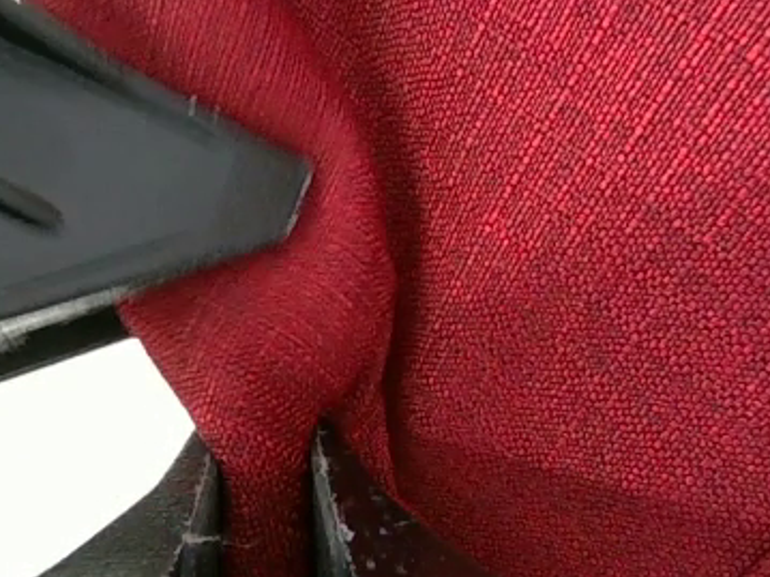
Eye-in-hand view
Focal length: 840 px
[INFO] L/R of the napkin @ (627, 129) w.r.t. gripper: Right.
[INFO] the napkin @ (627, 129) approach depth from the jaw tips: 0.5 centimeters.
